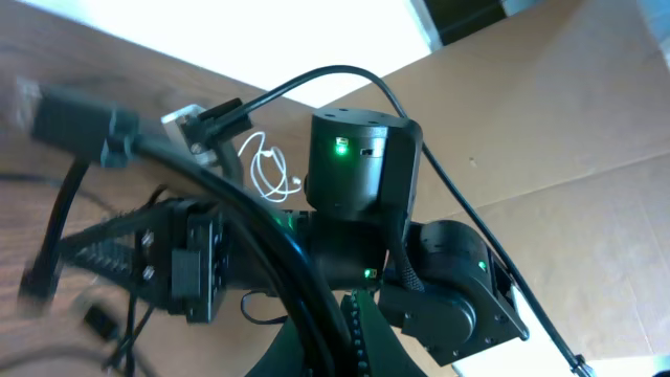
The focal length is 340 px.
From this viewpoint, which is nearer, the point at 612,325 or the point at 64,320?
the point at 64,320

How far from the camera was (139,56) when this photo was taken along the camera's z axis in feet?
1.660

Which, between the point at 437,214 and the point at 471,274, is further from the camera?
the point at 437,214

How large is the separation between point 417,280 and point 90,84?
0.465m

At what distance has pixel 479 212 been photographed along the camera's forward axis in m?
0.847

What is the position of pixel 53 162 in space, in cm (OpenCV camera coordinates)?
(-30.6, -2.8, 36.3)

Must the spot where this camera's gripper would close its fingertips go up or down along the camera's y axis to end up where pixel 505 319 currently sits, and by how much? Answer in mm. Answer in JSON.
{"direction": "down", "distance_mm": 39}

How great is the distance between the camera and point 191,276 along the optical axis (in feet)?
0.624

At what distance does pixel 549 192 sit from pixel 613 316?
0.302m

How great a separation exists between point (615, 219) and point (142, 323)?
906 mm

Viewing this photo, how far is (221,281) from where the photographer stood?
0.672 ft

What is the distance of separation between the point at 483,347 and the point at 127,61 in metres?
0.554

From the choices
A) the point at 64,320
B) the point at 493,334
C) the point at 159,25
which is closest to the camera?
the point at 493,334

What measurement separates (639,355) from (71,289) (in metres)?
1.031

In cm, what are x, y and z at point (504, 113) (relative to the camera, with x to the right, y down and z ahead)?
(39.8, -18.0, 81.1)

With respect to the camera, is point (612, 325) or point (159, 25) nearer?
point (159, 25)

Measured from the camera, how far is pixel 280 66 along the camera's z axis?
709 millimetres

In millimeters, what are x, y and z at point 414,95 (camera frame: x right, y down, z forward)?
(202, -246, 900)

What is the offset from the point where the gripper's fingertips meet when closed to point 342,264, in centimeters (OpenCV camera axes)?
(0.4, 1.3, 11.8)

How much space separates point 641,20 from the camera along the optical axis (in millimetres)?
698

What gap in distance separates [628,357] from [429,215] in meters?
0.519

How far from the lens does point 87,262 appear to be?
20.4 cm

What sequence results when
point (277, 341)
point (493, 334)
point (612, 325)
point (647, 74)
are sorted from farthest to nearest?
point (612, 325), point (647, 74), point (493, 334), point (277, 341)

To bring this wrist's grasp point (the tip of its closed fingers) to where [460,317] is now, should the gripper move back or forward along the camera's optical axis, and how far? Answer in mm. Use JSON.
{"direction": "forward", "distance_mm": 88}

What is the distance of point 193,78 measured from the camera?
593 mm

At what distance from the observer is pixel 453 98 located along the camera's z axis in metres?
0.857

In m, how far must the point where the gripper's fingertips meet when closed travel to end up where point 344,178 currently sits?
0.104
